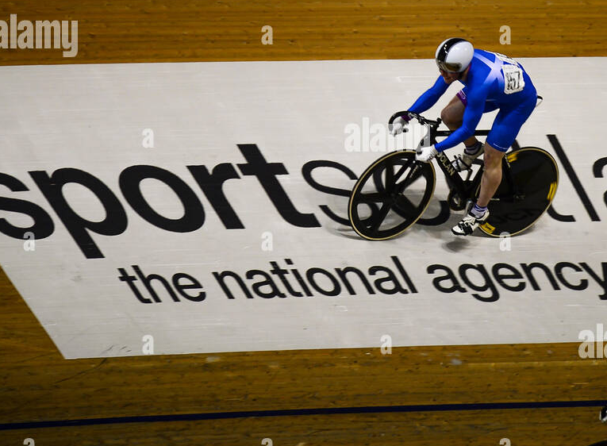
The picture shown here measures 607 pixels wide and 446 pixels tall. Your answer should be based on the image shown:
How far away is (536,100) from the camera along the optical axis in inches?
420

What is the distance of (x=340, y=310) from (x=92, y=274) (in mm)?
1812

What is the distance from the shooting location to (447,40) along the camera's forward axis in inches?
410

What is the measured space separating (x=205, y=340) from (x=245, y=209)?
98 centimetres

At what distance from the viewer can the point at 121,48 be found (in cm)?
1186

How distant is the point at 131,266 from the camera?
1175 centimetres

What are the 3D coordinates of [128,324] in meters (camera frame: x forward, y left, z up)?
(11.71, 1.25, -0.73)

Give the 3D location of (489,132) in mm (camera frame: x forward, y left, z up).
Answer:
(10804, -1254, 611)

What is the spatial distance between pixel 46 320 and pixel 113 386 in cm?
69

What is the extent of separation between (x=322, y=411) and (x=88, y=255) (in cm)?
203

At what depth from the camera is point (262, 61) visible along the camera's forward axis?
11.8 m

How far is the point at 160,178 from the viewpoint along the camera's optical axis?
38.7ft

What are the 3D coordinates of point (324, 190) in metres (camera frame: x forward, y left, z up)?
(11.79, -0.16, 0.23)

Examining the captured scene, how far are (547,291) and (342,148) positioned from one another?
5.99 ft

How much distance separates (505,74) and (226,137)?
2.43m

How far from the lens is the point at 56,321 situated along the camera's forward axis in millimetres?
11758

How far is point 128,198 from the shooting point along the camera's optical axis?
1178cm

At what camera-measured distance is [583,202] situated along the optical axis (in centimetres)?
1171
